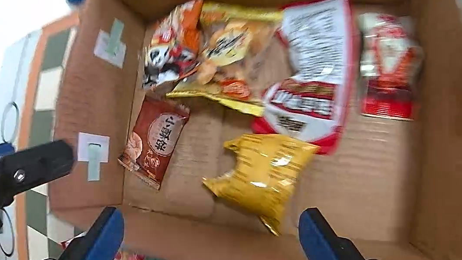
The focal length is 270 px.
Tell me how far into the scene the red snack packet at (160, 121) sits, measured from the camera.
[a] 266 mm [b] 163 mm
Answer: [a] 266 mm
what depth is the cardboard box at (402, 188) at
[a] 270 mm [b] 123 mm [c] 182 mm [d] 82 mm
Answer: [c] 182 mm
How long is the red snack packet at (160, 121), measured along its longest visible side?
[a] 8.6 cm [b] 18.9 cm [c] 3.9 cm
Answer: [a] 8.6 cm
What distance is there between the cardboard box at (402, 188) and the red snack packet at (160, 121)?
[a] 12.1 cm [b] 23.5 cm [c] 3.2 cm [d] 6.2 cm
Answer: [b] 23.5 cm
